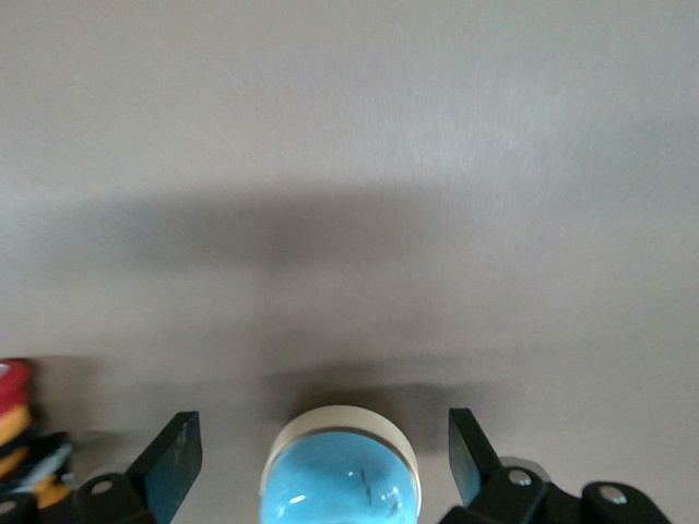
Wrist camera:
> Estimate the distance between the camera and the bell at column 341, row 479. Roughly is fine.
Looks like 146 mm.
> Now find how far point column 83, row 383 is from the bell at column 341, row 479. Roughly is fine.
Just about 113 mm.
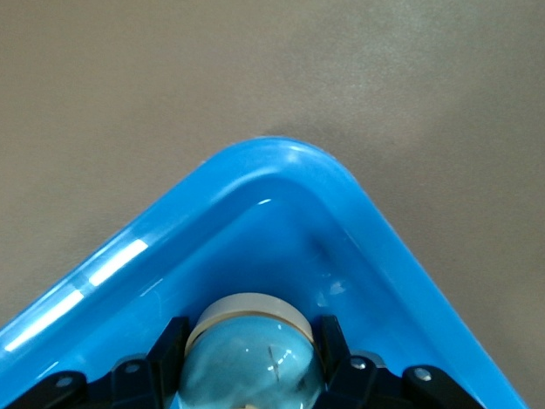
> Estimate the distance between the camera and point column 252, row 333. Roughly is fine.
Looks like 124 mm.
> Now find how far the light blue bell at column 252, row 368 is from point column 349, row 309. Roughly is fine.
Just about 56 mm.
